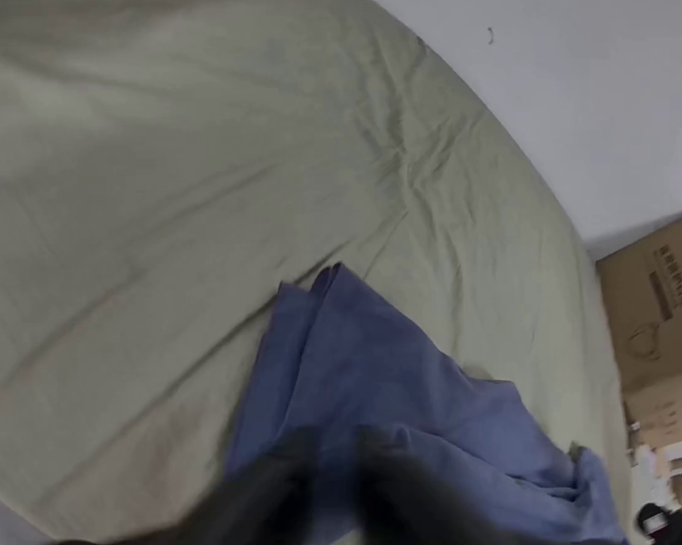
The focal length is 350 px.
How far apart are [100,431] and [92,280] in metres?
0.070

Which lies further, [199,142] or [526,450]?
[526,450]

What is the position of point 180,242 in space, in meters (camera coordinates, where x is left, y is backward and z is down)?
(0.088, -0.180, -0.017)

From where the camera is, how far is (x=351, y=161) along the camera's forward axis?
324mm

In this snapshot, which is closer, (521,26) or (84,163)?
(84,163)

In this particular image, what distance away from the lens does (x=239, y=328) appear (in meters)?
0.180

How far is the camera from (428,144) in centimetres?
46.5

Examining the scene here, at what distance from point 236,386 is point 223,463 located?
0.126 ft

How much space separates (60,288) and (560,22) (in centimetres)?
118.1

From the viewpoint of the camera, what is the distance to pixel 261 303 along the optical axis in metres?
0.195

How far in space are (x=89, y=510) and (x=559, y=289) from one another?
2.436ft

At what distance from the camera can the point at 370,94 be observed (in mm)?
428

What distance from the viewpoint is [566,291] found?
651 mm

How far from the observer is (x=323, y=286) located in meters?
0.228

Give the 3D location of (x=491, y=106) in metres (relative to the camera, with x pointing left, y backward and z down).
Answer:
(-0.466, -0.950, -0.518)

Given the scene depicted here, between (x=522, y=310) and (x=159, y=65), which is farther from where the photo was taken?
(x=522, y=310)

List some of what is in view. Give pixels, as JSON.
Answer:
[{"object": "box", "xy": [678, 336]}]

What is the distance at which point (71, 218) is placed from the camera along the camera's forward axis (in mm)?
144
